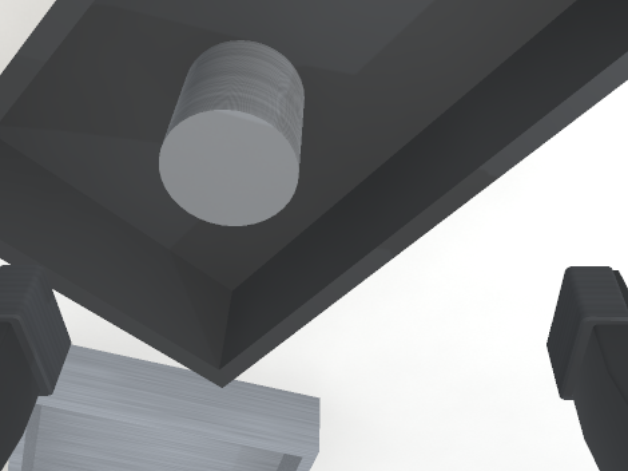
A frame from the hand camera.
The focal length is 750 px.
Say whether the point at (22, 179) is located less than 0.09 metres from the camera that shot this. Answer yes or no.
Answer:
no
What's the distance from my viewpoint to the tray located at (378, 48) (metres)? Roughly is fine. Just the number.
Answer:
0.18
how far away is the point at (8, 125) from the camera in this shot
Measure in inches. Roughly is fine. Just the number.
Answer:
8
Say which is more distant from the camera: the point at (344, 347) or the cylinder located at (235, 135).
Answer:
point at (344, 347)
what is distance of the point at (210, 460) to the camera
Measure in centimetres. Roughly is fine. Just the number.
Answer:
28
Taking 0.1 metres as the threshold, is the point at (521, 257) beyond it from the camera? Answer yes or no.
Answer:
yes
